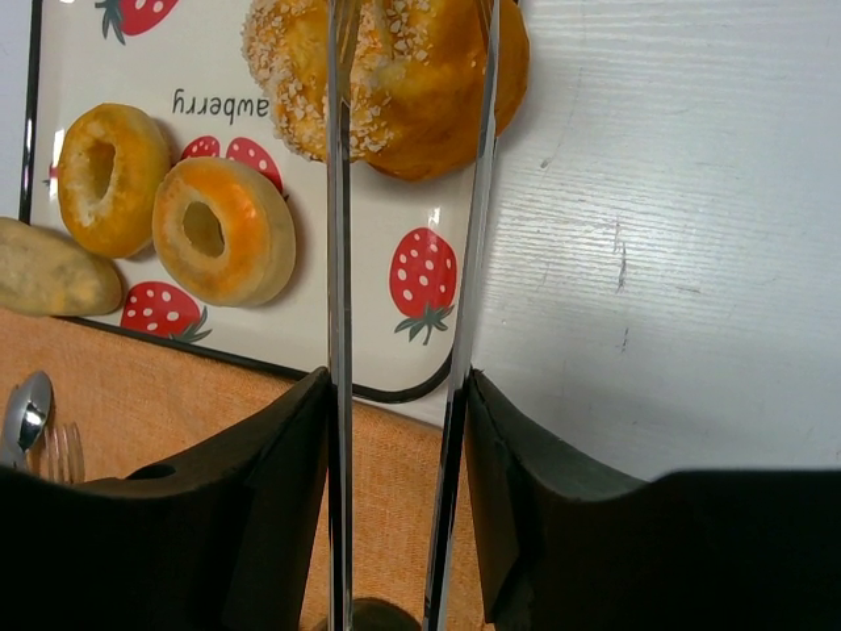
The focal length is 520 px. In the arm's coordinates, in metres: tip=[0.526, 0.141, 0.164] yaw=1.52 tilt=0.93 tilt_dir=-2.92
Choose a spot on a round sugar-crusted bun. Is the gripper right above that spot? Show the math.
Round sugar-crusted bun: pixel (418, 65)
Spot straight below the gripper: (499, 353)
Gap right in the image ≈ -0.012 m
Gap up in the image ≈ 0.116 m
Image right, in the arm's axes = (cos(yaw), sin(yaw)) = (cos(1.52), sin(1.52)) = (0.051, 0.999)
Image up, in the arm's axes = (-sin(yaw), cos(yaw)) = (-0.999, 0.051)
Move = gap right * image right + gap up * image up = -0.012 * (0.051, 0.999) + 0.116 * (-0.999, 0.051) = (-0.116, -0.006) m
New position = tip + move = (0.526, 0.141) + (-0.116, -0.006) = (0.410, 0.135) m
Length of the move = sqrt((-0.116)^2 + (-0.006)^2) = 0.116 m
Lined up (within 0.02 m)? 0.116 >= 0.02, so no
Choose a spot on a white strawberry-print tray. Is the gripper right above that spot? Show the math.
White strawberry-print tray: pixel (164, 58)
Spot straight below the gripper: (499, 353)
Gap right in the image ≈ -0.226 m
Gap up in the image ≈ 0.195 m
Image right, in the arm's axes = (cos(yaw), sin(yaw)) = (cos(1.52), sin(1.52)) = (0.051, 0.999)
Image up, in the arm's axes = (-sin(yaw), cos(yaw)) = (-0.999, 0.051)
Move = gap right * image right + gap up * image up = -0.226 * (0.051, 0.999) + 0.195 * (-0.999, 0.051) = (-0.206, -0.216) m
New position = tip + move = (0.526, 0.141) + (-0.206, -0.216) = (0.320, -0.075) m
Length of the move = sqrt((-0.206)^2 + (-0.216)^2) = 0.298 m
Lined up (within 0.02 m)? 0.298 >= 0.02, so no
